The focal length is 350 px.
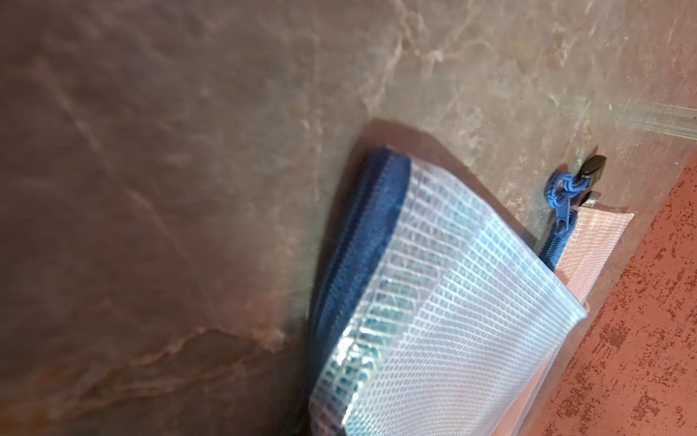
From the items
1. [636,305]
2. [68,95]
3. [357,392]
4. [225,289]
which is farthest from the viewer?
[636,305]

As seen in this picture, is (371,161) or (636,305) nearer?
(371,161)

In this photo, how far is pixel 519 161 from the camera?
128 millimetres

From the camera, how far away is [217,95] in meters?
0.046

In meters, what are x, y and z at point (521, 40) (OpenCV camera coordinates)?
(0.045, -0.044, 0.098)

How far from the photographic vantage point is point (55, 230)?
38 millimetres

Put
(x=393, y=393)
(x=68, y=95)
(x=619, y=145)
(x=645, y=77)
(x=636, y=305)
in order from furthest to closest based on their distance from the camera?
1. (x=636, y=305)
2. (x=619, y=145)
3. (x=645, y=77)
4. (x=393, y=393)
5. (x=68, y=95)

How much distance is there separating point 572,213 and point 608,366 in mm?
577

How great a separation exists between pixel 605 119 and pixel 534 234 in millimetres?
64

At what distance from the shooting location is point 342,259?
0.076 meters

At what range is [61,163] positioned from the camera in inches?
1.44

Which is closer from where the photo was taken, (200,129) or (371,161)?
(200,129)

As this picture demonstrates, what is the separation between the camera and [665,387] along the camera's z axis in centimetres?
56.7

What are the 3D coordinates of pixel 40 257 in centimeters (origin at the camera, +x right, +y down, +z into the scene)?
(-3.7, 0.4, 3.8)

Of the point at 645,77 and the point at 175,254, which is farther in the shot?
the point at 645,77

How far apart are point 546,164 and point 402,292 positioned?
0.307 feet

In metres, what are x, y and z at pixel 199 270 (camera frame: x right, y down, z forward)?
(-0.024, 0.008, 0.054)

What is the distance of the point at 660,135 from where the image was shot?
313mm

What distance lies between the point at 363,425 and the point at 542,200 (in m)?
0.119

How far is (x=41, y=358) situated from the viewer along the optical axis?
42 mm

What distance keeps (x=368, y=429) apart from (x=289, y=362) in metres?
0.051

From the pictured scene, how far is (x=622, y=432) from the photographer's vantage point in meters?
0.582
